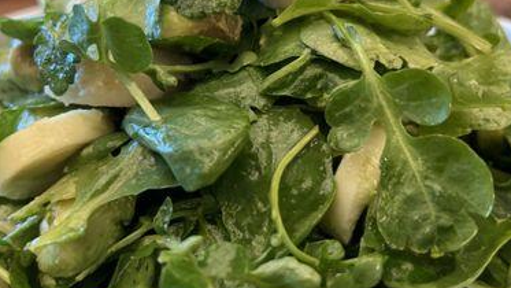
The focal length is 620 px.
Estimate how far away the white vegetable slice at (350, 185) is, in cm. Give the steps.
Opposite edges: (375, 126), (344, 243)
Physical span ≈ 2.4 cm
Apparent span = √((375 - 344)² + (243 - 126)²) = 121 px
Distance = focal length × physical span / apparent span = 620 × 2.4 / 121 = 12.3 cm
